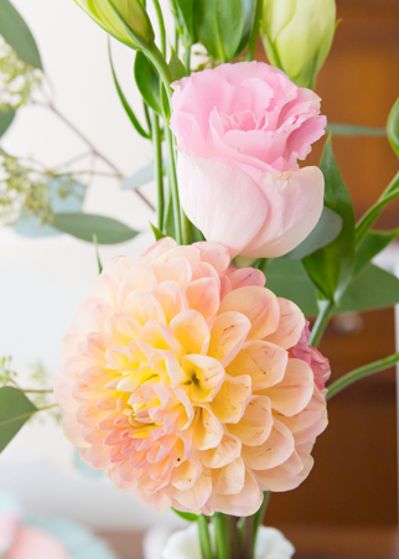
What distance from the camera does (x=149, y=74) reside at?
0.37m

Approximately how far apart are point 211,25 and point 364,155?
197 cm

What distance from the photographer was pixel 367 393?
6.70ft

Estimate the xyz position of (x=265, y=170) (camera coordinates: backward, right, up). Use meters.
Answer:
(-0.29, 0.02, 0.03)

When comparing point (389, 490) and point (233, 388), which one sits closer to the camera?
point (233, 388)

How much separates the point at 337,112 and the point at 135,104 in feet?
1.64

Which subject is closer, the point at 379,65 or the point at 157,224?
the point at 157,224

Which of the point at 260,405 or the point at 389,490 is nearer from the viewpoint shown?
the point at 260,405

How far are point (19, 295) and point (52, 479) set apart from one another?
0.80 feet

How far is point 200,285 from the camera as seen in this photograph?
29 centimetres

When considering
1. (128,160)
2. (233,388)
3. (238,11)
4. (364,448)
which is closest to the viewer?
(233,388)

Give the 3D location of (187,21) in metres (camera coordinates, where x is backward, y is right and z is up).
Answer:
(-0.35, 0.00, 0.10)

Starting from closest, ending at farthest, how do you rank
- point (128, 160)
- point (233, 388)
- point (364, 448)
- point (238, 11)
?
point (233, 388)
point (238, 11)
point (364, 448)
point (128, 160)

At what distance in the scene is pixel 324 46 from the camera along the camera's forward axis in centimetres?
36

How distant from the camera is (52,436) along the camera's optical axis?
192 centimetres

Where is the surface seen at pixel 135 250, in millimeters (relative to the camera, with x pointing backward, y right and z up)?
(-1681, -112, 50)

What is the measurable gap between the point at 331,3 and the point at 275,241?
102 millimetres

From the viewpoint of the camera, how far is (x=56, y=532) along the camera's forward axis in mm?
856

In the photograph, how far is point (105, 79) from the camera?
2537mm

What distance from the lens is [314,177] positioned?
297 millimetres

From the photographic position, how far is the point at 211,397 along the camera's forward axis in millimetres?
291

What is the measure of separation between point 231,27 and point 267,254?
9 centimetres

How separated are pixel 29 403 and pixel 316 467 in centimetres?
179
